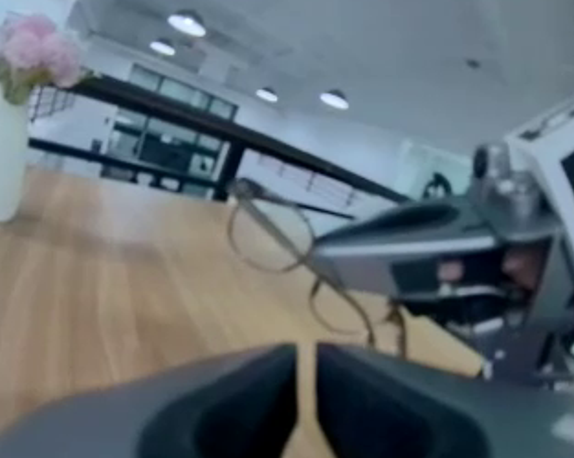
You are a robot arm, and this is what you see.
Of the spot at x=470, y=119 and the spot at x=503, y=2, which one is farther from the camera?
spot at x=470, y=119
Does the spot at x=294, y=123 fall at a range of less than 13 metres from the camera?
Yes.
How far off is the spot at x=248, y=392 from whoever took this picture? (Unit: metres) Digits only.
0.07
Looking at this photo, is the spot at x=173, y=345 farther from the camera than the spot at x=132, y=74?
No.
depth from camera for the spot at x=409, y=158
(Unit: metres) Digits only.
5.78
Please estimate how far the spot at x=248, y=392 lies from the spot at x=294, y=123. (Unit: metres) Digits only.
7.14
